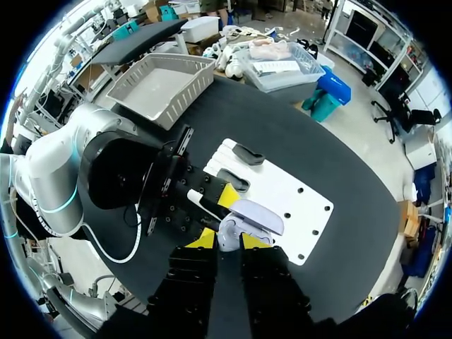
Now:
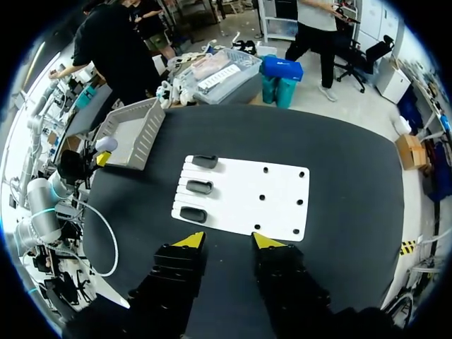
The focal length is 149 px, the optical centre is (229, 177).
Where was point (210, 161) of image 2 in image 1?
[251, 157]
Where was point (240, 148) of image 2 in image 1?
[284, 156]
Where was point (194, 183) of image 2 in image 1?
[227, 174]
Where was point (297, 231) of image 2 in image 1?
[302, 257]
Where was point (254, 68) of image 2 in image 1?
[315, 76]
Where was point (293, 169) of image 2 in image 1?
[322, 200]
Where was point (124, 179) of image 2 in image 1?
[141, 130]
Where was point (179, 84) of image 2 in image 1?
[230, 53]
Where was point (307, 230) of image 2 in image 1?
[309, 259]
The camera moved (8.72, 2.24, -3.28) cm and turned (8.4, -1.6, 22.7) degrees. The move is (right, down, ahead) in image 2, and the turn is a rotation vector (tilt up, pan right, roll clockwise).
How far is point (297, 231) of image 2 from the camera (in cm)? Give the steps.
In image 1: (302, 257)
Lens distortion: too large to triangulate
Depth ≈ 26.4 cm
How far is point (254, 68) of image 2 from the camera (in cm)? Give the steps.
In image 1: (315, 76)
Lens distortion: too large to triangulate
Depth ≈ 55.9 cm
